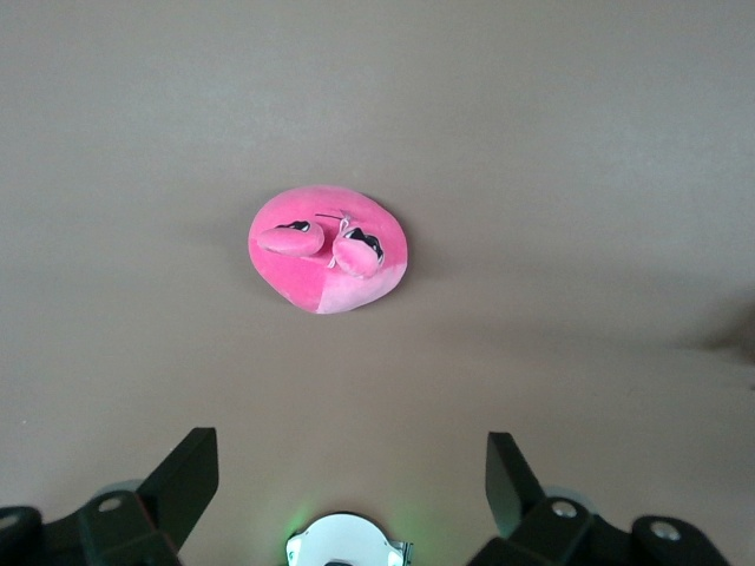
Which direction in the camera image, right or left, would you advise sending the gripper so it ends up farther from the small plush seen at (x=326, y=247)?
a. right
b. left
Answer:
a
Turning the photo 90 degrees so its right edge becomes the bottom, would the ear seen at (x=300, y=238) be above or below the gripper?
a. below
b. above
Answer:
b
